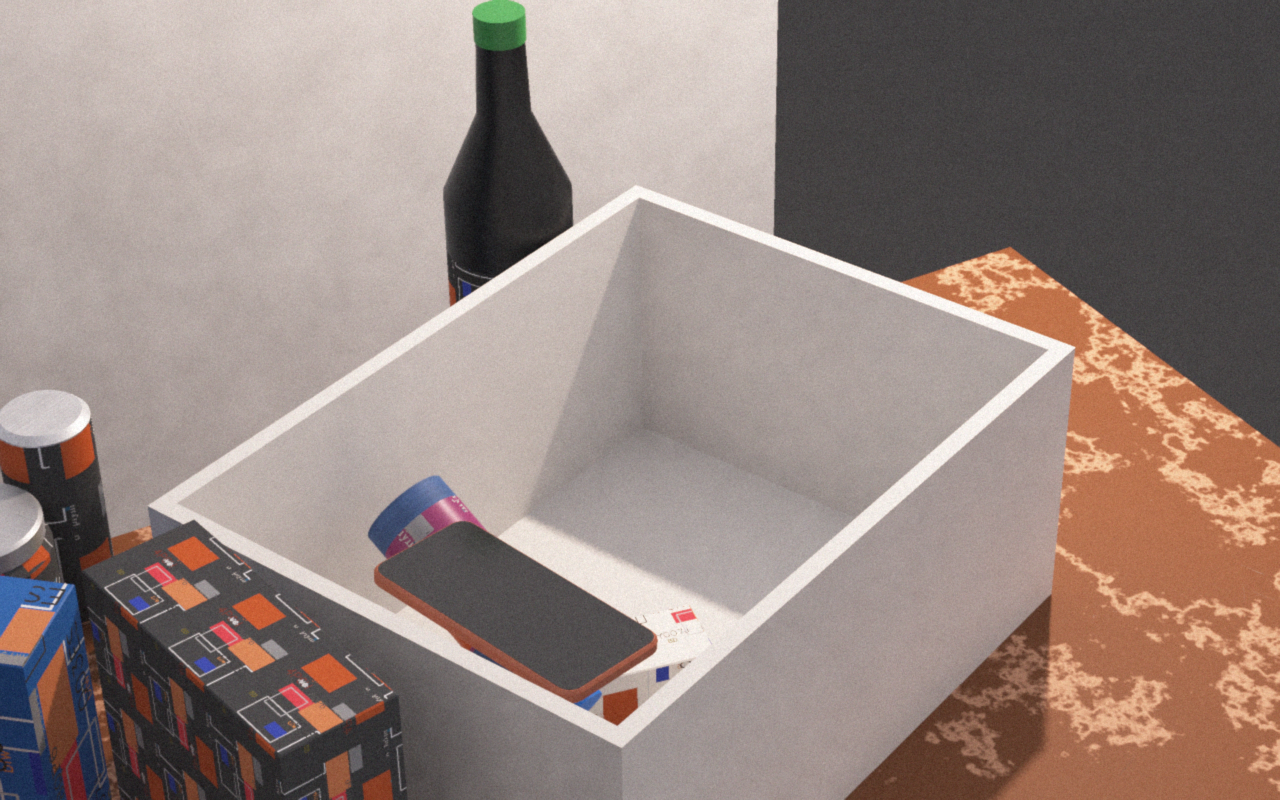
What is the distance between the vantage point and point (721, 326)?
60.95 inches

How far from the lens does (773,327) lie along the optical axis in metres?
1.521

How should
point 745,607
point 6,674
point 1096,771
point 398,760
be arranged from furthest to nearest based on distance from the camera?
point 745,607 → point 1096,771 → point 6,674 → point 398,760

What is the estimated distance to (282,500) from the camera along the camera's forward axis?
136.2cm

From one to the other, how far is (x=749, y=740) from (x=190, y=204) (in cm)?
78.0

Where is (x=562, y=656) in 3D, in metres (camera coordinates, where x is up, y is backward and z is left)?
(-0.125, -1.261, 0.038)

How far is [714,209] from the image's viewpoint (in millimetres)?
2104

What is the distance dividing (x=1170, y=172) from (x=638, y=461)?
199.4 cm

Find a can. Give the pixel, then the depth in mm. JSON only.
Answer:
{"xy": [59, 477], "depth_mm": 1420}

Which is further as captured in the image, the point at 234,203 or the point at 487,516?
the point at 234,203

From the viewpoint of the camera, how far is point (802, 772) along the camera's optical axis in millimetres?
1302

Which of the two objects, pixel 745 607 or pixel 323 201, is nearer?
pixel 745 607

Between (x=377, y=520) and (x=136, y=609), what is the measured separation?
0.227 m

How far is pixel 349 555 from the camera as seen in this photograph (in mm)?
1428

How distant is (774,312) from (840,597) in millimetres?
288

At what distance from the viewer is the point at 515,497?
154.3 centimetres

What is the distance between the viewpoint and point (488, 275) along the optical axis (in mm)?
1509

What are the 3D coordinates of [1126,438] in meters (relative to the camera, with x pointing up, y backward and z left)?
(-0.024, -1.622, -0.305)
